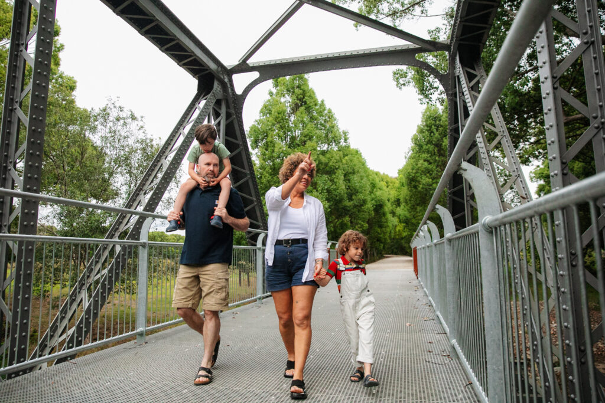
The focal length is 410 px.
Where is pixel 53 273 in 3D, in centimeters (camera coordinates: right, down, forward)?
(-203, 59, 332)

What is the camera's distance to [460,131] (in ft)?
24.4

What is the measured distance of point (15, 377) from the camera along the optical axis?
2.91 metres

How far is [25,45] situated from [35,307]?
167 inches

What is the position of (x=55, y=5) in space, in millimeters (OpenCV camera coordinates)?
(-2379, -1898, 3930)

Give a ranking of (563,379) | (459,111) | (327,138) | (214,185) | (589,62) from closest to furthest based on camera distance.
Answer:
(563,379) → (589,62) → (214,185) → (459,111) → (327,138)

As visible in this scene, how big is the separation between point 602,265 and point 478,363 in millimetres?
1803

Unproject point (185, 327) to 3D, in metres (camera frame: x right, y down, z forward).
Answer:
(-1.43, 1.54, 4.98)

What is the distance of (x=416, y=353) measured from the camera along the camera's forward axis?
3.54 meters

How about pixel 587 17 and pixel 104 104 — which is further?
pixel 104 104

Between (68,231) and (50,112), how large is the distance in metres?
4.53

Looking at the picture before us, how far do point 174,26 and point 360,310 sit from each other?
6.16 meters

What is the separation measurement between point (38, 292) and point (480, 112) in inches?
194

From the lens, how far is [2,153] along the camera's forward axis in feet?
11.7

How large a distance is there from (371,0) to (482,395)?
1114cm

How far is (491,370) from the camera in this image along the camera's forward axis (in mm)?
1861

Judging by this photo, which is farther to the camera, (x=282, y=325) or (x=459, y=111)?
(x=459, y=111)

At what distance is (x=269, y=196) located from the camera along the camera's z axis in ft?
9.27

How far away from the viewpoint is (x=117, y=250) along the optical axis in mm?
3996

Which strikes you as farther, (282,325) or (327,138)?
(327,138)

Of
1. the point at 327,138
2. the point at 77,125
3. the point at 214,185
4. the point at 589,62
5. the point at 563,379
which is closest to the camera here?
the point at 563,379

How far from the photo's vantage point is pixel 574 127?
9.17 meters

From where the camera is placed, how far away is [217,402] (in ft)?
7.91
